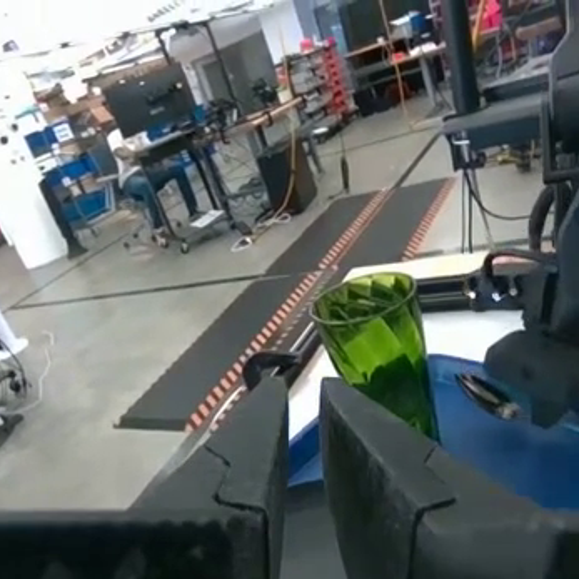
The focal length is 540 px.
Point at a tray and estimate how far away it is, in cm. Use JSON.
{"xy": [554, 466], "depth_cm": 43.3}
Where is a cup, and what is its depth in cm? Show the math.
Pixel: (384, 336)
Opposite edges: (336, 368), (425, 354)
Span in pixels = √((425 − 336)² + (368 − 354)²) = 90 px
Real span ≈ 7.8 cm
Distance from the camera = focal length × real span / span in pixels = 540 × 7.8 / 90 = 46.8 cm
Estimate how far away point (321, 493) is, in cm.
49.0
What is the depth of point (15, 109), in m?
5.570
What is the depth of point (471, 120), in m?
1.098
